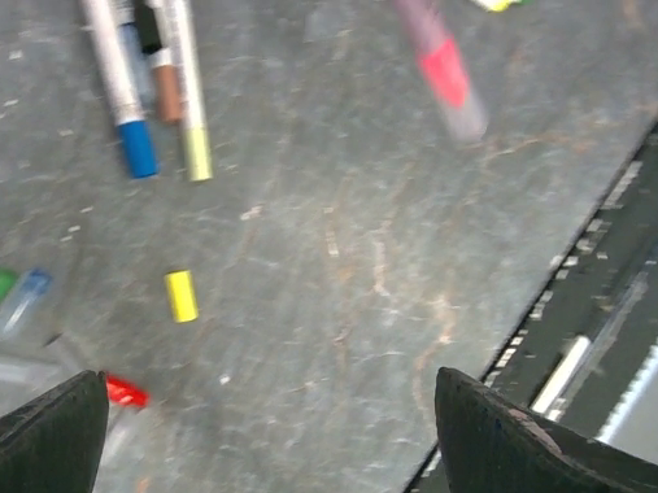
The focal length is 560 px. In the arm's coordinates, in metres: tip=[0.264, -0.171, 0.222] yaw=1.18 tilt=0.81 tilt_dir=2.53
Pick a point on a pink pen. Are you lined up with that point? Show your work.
Pink pen: at (467, 104)
Spot straight below the gripper: (196, 310)
Gap right in the picture ≈ 0.189 m
Gap up in the picture ≈ 0.139 m
Picture right, in the arm's axes = (cos(yaw), sin(yaw)) = (cos(1.18), sin(1.18)) = (0.381, 0.925)
Picture up, in the arm's axes = (-sin(yaw), cos(yaw)) = (-0.925, 0.381)
Move = gap right * picture right + gap up * picture up = 0.189 * (0.381, 0.925) + 0.139 * (-0.925, 0.381) = (-0.057, 0.228) m
New position = tip + move = (0.264, -0.171) + (-0.057, 0.228) = (0.207, 0.057) m
Length of the move = sqrt((-0.057)^2 + 0.228^2) = 0.235 m
Lined up (within 0.02 m)? 0.235 >= 0.02, so no
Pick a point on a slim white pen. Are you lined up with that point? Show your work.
Slim white pen: at (127, 113)
Spot straight below the gripper: (196, 310)
Gap right in the picture ≈ -0.038 m
Gap up in the picture ≈ 0.115 m
Picture right, in the arm's axes = (cos(yaw), sin(yaw)) = (cos(1.18), sin(1.18)) = (0.381, 0.925)
Picture up, in the arm's axes = (-sin(yaw), cos(yaw)) = (-0.925, 0.381)
Move = gap right * picture right + gap up * picture up = -0.038 * (0.381, 0.925) + 0.115 * (-0.925, 0.381) = (-0.121, 0.009) m
New position = tip + move = (0.264, -0.171) + (-0.121, 0.009) = (0.143, -0.162) m
Length of the move = sqrt((-0.121)^2 + 0.009^2) = 0.121 m
Lined up (within 0.02 m)? 0.121 >= 0.02, so no
